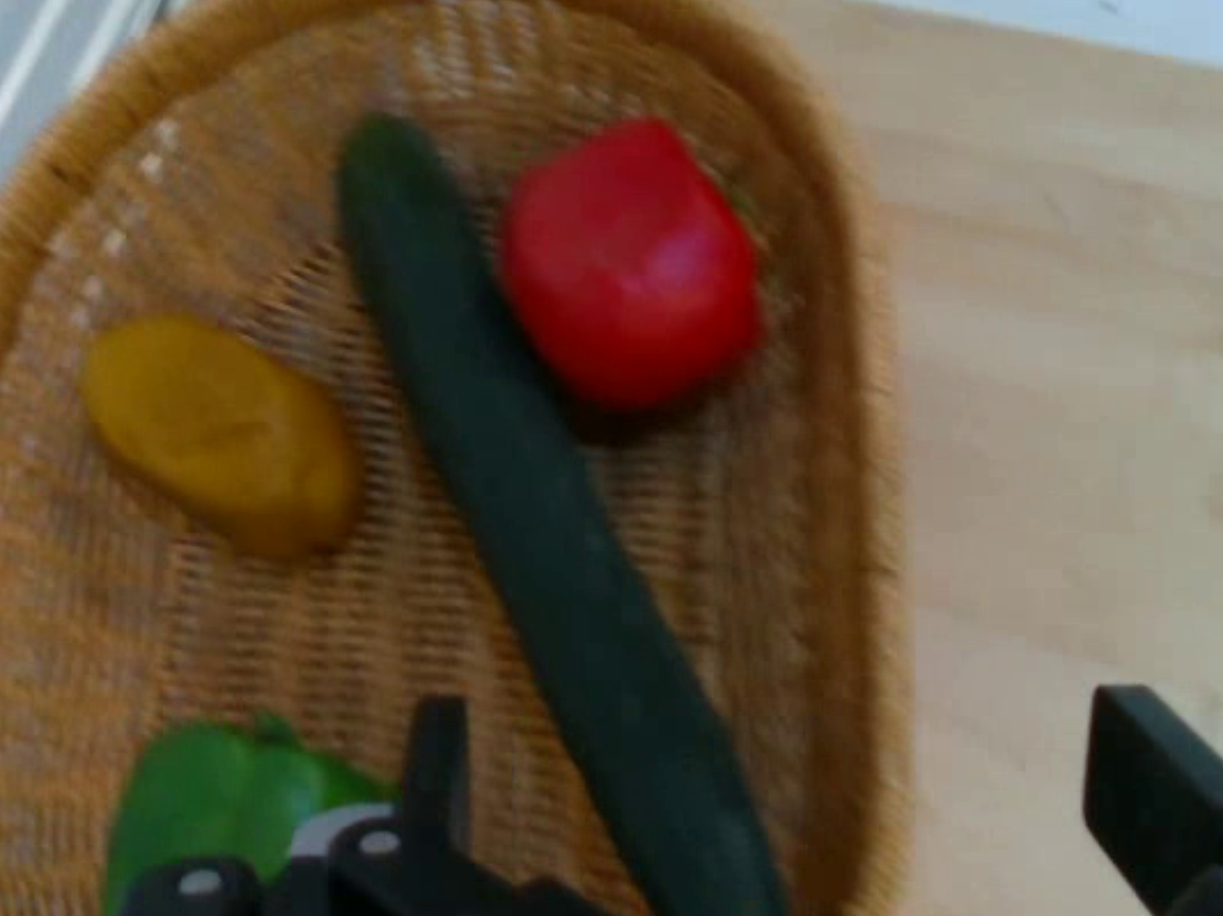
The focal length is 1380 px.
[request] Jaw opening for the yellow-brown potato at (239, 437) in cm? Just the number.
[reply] 4.8
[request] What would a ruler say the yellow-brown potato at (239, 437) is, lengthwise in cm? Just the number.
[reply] 9.0
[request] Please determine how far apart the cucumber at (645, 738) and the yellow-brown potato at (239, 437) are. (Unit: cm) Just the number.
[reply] 13.9
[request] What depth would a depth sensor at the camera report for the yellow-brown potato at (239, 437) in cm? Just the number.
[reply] 38.1
